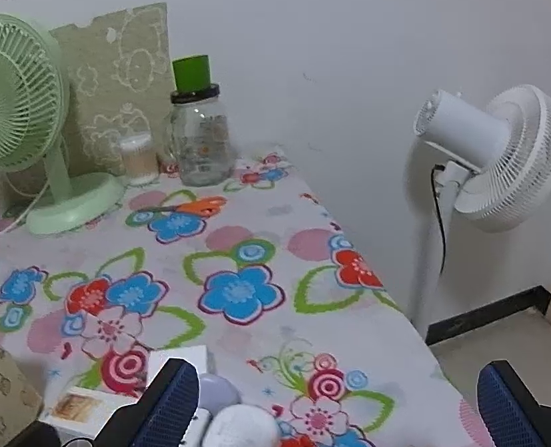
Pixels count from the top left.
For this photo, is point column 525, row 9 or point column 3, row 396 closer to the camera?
point column 3, row 396
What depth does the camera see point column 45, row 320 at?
around 37.0 centimetres
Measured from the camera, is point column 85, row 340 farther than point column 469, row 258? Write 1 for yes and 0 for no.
0
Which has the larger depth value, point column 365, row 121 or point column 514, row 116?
point column 365, row 121
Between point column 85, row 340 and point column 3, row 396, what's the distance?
around 11.3 centimetres
